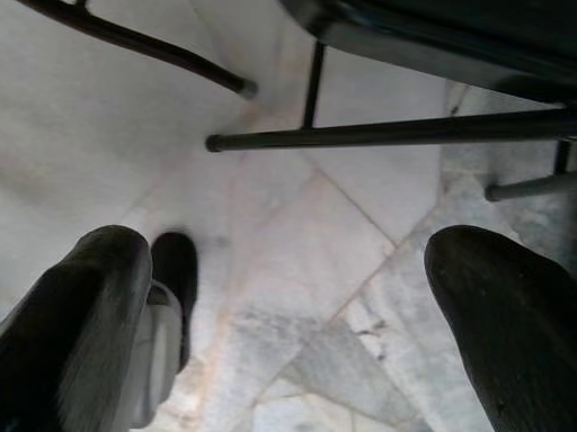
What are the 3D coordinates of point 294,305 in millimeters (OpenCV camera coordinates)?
(8, 126, 642)

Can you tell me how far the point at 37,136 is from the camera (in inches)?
22.67

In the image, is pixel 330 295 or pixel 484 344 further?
pixel 330 295

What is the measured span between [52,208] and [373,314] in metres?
0.467

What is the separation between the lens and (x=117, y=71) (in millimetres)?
586

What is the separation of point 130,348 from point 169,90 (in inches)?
22.09

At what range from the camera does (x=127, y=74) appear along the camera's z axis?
1.929 feet

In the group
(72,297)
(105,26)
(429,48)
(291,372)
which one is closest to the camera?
(72,297)

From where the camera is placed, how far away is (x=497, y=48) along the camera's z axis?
0.202 meters

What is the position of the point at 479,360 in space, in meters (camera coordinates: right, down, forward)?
(0.035, 0.027, 0.085)

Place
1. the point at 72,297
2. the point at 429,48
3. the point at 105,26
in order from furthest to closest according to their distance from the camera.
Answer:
the point at 105,26, the point at 429,48, the point at 72,297

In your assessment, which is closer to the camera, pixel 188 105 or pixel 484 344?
pixel 484 344

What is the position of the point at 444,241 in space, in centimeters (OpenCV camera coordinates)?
(3.3, 0.5, 9.7)

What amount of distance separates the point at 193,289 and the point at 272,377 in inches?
6.77

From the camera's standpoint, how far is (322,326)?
0.650 m

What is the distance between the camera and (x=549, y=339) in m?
0.068

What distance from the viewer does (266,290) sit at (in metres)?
0.635

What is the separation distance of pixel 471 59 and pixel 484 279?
153mm

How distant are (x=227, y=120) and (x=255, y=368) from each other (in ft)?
1.140

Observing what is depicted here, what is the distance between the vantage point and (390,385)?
2.195 feet

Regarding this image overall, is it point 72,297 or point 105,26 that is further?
point 105,26

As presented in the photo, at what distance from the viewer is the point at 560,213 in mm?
702

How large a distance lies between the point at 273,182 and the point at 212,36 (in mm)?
212
